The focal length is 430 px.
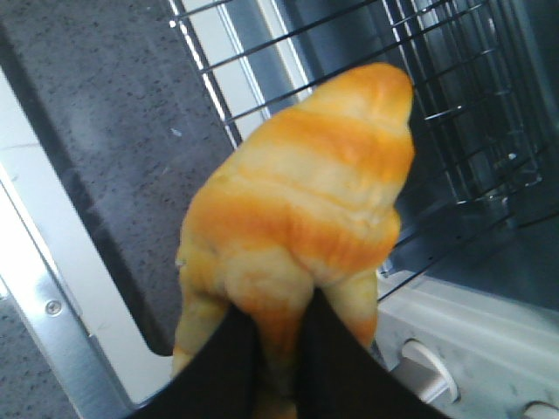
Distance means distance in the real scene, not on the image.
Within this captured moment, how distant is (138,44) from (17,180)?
0.320 ft

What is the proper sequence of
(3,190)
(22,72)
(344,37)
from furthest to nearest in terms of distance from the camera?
(344,37) → (22,72) → (3,190)

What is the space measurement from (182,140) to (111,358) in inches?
4.71

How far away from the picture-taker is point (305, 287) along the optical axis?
0.329 feet

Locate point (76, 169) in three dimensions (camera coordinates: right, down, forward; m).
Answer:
(-0.108, -0.016, 0.225)

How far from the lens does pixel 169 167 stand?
0.799ft

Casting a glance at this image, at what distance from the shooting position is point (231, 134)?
0.226m

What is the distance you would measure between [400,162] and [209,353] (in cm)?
6.7

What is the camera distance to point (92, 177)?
22.8 cm

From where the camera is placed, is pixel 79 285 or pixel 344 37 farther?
pixel 344 37

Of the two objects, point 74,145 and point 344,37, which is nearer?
point 74,145

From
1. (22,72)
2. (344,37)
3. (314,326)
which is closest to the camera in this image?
(314,326)

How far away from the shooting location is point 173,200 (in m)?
0.244

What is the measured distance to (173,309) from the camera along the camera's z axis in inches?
9.57

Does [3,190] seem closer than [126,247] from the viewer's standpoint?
Yes

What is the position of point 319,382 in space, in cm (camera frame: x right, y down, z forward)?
(0.6, 3.1, 7.3)

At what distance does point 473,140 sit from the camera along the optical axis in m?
0.306

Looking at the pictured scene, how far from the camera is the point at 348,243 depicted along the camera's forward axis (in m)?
0.105

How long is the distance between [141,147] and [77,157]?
0.033 meters

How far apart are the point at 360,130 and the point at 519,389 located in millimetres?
132

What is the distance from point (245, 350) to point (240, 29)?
0.586 feet

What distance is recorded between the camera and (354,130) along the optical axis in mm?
108

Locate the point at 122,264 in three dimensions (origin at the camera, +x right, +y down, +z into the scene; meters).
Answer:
(-0.087, 0.035, 0.233)
